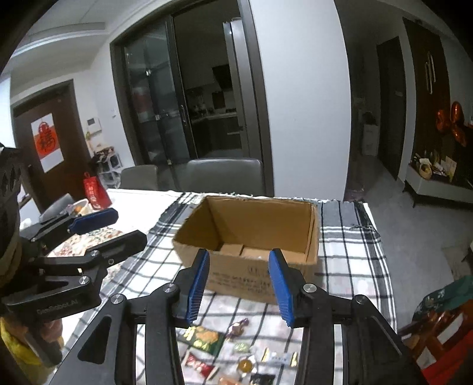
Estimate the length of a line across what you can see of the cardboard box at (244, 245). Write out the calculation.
Physical span: about 19.8 cm
Opposite edges: (242, 298), (247, 198)
Apparent span = sqrt((247 - 242)^2 + (298 - 198)^2) = 100 px
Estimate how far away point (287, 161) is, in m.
1.33
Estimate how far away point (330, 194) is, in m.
1.36
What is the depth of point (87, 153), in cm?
164.4
